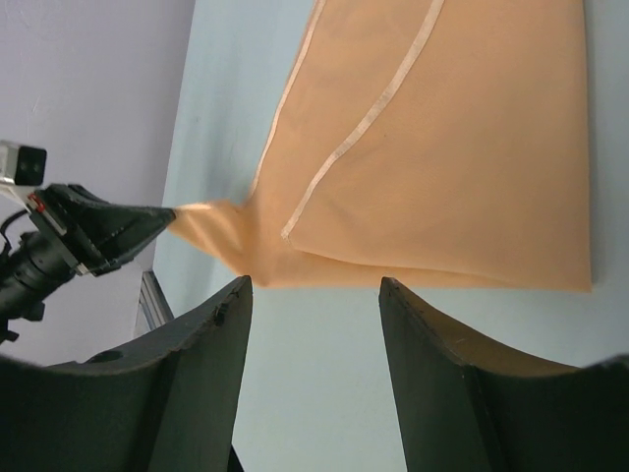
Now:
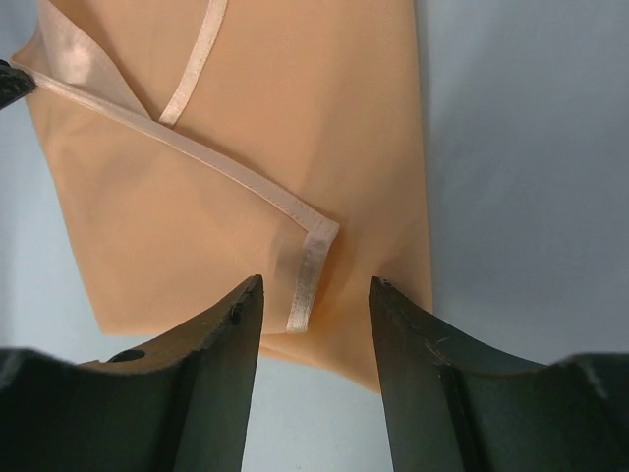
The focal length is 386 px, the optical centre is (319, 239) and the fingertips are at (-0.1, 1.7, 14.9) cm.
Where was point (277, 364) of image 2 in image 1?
[468, 290]
